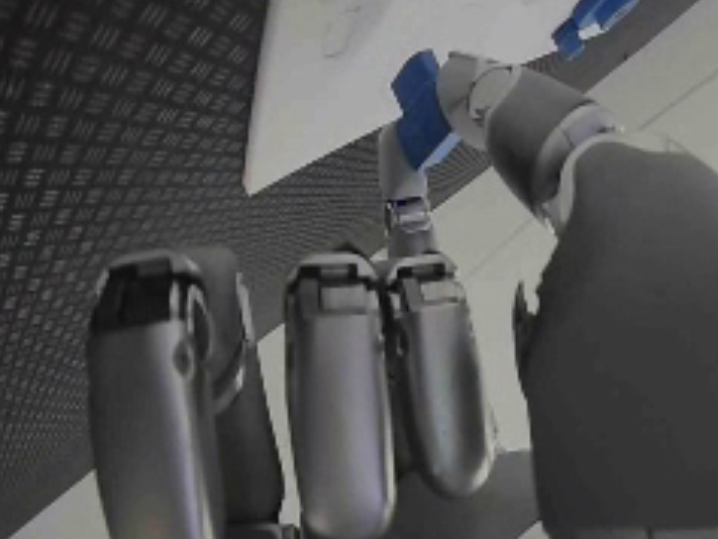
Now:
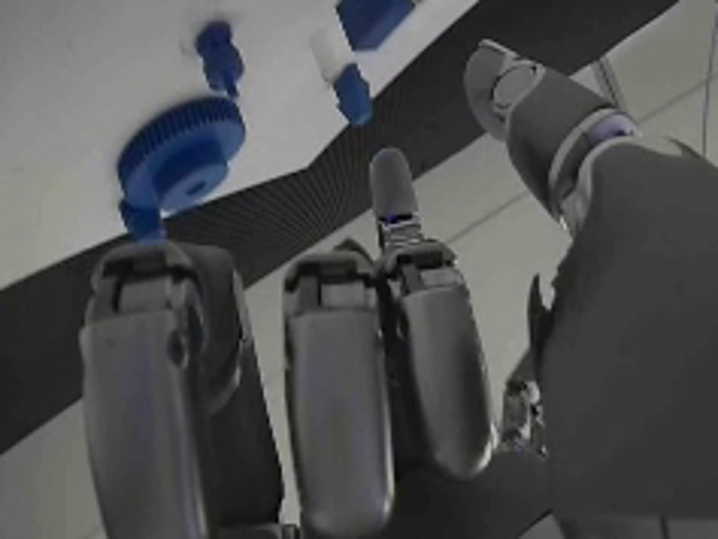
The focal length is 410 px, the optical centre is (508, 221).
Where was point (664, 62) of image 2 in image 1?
out of view
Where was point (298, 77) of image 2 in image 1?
out of view
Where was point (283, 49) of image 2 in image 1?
out of view
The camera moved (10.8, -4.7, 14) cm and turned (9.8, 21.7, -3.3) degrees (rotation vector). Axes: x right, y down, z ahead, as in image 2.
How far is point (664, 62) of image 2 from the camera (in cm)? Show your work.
Match in image 1: out of view, so can't triangulate
Depth by eye ≈ 130.1 cm
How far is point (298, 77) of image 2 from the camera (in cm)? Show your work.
Match in image 1: out of view, so can't triangulate
Depth by eye ≈ 18.9 cm
